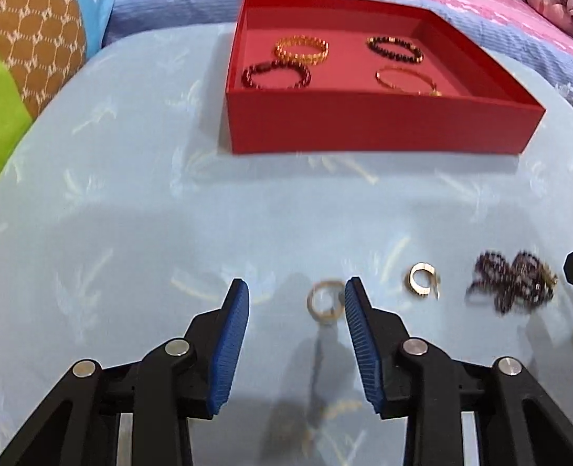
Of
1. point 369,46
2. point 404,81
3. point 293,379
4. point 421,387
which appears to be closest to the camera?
point 421,387

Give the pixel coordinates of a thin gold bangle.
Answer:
(405, 78)

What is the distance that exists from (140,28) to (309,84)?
1.066ft

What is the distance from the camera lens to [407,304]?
150 mm

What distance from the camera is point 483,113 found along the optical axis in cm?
18.0

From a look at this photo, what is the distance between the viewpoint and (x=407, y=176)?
0.198 metres

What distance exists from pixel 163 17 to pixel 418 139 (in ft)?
1.344

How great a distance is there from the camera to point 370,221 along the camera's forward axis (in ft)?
0.582

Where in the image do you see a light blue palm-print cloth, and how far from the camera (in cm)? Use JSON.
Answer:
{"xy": [137, 187], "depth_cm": 18.6}

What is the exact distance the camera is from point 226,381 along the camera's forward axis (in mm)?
84

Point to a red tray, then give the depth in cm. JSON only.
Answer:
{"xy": [378, 128], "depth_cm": 19.0}

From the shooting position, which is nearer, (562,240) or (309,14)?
(562,240)

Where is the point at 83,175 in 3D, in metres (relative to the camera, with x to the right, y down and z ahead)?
(-0.142, -0.037, 0.190)

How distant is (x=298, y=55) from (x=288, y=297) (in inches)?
9.19

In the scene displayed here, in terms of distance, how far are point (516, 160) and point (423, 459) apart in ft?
0.845

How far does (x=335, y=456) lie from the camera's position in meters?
0.110

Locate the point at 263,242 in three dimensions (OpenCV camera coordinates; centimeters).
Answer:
(-1.2, 0.5, 16.8)

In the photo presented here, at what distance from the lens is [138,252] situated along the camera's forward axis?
161 mm

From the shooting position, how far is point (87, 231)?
0.544ft

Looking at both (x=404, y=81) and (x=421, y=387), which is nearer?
(x=421, y=387)

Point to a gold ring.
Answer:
(326, 300)
